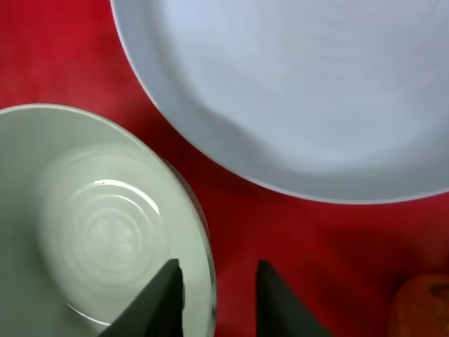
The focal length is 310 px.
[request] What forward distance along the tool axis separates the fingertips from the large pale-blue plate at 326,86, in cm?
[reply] 6.0 cm in the pointing direction.
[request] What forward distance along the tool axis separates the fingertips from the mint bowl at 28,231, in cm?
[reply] 4.8 cm in the pointing direction.
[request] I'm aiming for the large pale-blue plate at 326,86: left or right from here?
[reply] Should be right.
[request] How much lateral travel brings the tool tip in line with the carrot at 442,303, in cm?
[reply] Maybe 7.4 cm right.
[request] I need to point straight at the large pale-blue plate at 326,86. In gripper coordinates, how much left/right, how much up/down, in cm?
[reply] It's 4.4 cm right and 4.5 cm up.
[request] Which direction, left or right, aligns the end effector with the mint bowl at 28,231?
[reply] From what I can see, left.
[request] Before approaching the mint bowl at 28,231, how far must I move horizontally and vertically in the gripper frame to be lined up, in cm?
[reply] It's 9.2 cm left and 2.2 cm down.
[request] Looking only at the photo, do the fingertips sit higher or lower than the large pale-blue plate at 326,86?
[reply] In the photo, the fingertips appear lower than the large pale-blue plate at 326,86.
